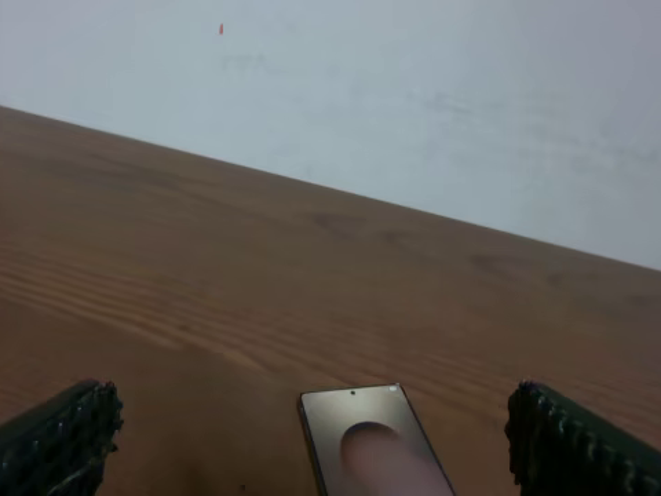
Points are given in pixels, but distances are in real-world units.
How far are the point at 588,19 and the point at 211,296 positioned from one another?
50.0 centimetres

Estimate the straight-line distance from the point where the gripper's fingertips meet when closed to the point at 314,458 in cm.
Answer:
18.9

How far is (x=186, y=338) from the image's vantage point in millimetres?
324

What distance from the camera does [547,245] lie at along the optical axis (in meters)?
0.621

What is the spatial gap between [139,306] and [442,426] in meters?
0.241

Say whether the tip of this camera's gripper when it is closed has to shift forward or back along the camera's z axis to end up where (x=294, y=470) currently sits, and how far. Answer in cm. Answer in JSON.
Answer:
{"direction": "forward", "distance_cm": 16.4}

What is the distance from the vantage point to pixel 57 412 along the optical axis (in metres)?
0.079

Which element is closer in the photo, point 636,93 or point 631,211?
point 636,93

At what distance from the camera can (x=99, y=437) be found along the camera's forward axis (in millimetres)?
92

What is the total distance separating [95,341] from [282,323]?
0.453 ft

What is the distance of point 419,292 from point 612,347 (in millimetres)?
195

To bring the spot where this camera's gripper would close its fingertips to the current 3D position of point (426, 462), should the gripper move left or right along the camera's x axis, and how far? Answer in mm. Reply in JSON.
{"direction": "right", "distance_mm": 62}

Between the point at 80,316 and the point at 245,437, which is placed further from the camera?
the point at 80,316

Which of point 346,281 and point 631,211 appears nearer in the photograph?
point 346,281

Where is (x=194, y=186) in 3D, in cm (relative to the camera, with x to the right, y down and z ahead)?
(-16.3, -7.3, 53.0)

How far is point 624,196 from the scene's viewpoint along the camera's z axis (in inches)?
23.36

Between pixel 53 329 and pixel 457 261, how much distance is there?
1.340 ft

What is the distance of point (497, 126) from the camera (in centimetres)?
56.3

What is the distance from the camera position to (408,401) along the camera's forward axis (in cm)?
30.8

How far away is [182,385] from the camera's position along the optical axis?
290 millimetres

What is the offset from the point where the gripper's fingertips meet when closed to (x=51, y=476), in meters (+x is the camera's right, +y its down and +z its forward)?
(-0.047, 0.008, -0.016)

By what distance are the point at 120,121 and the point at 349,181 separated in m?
0.324

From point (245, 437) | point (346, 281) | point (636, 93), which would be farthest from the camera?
point (636, 93)

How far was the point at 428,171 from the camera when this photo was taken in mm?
598

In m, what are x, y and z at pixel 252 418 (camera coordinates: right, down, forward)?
(-0.050, 0.108, 0.281)

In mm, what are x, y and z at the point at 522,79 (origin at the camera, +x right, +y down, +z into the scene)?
(226, -199, 534)

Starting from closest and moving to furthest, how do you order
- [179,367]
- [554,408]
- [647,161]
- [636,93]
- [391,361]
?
[554,408], [179,367], [391,361], [636,93], [647,161]
